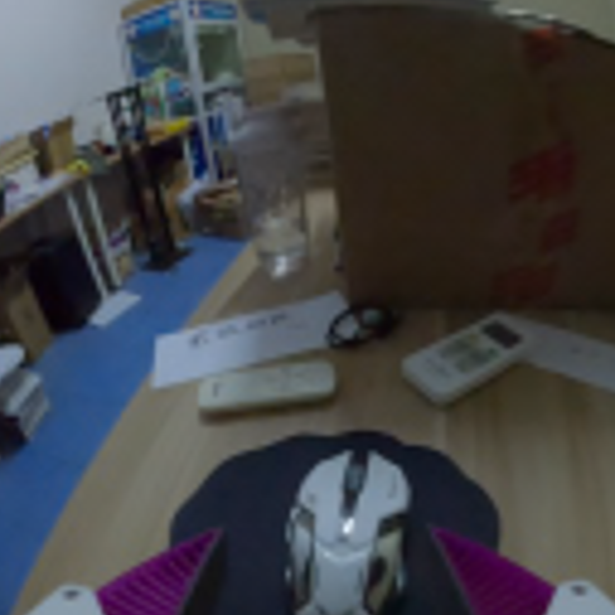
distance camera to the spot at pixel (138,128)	2271 millimeters
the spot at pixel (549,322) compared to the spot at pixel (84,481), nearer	the spot at pixel (84,481)
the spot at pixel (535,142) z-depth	328 millimeters
